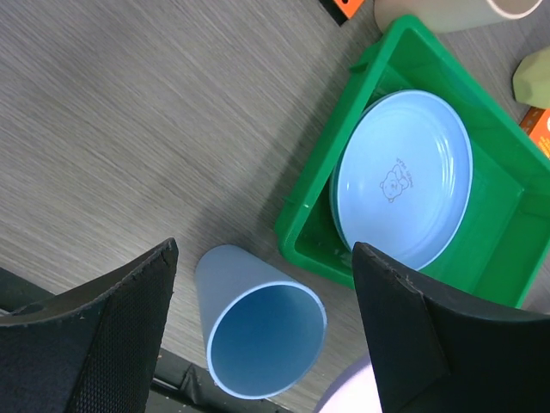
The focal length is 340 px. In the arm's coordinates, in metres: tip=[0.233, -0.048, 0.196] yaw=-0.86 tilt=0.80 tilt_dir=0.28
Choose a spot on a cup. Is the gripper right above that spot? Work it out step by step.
Cup: at (262, 320)
Spot straight below the gripper: (192, 197)
Error right in the picture ≈ 0.046 m
Error up in the picture ≈ -0.103 m
Picture right, in the arm's axes = (cos(yaw), sin(yaw)) = (cos(-0.86), sin(-0.86)) = (0.652, -0.758)
Picture up, in the arm's axes = (-sin(yaw), cos(yaw)) = (0.758, 0.652)
Move = error right × picture right + error up × picture up = 0.046 × (0.652, -0.758) + (-0.103) × (0.758, 0.652) = (-0.048, -0.102) m
Target = tip + move = (0.233, -0.048) + (-0.048, -0.102) = (0.185, -0.150) m
Distance to move = √((-0.048)² + (-0.102)²) = 0.113 m
Lined up (within 0.02 m)? 0.113 ≥ 0.02, so no
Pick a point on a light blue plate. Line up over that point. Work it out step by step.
Light blue plate: at (401, 180)
Spot straight below the gripper: (192, 197)
Error right in the picture ≈ 0.239 m
Error up in the picture ≈ 0.011 m
Picture right, in the arm's axes = (cos(yaw), sin(yaw)) = (cos(-0.86), sin(-0.86)) = (0.652, -0.758)
Picture up, in the arm's axes = (-sin(yaw), cos(yaw)) = (0.758, 0.652)
Move = error right × picture right + error up × picture up = 0.239 × (0.652, -0.758) + 0.011 × (0.758, 0.652) = (0.164, -0.174) m
Target = tip + move = (0.233, -0.048) + (0.164, -0.174) = (0.397, -0.222) m
Distance to move = √(0.164² + (-0.174)²) = 0.239 m
Already lined up (within 0.02 m)? 0.239 ≥ 0.02, so no
